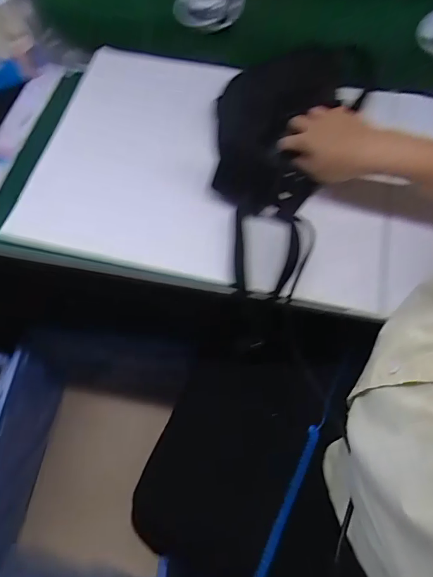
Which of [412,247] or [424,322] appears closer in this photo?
[424,322]

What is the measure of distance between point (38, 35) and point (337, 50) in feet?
1.436

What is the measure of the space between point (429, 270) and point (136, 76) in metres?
0.507

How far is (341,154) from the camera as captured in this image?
499mm

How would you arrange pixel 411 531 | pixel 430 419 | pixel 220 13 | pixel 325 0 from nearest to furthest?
pixel 411 531 → pixel 430 419 → pixel 220 13 → pixel 325 0

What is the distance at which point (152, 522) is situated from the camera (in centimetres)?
62.9

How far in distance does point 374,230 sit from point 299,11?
44.3 cm

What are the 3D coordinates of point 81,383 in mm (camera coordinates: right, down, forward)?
(-381, 267, 1147)

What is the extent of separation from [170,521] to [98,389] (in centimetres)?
60.8

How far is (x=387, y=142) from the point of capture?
477 mm

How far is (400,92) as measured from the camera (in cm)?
58.4

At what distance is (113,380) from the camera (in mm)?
1170

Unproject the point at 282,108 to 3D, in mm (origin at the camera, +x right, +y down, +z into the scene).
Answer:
(91, -250, 565)

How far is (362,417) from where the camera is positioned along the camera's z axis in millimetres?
312

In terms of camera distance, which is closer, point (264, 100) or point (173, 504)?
point (264, 100)

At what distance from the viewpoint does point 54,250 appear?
515mm

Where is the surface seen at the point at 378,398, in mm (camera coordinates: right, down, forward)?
(123, 83, 308)

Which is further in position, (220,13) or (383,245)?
(220,13)

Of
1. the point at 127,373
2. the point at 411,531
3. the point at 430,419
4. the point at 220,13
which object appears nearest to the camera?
the point at 411,531

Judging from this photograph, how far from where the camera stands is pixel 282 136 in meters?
0.524

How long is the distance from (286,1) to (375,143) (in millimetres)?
336

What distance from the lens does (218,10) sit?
24.28 inches

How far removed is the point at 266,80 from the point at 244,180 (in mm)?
154
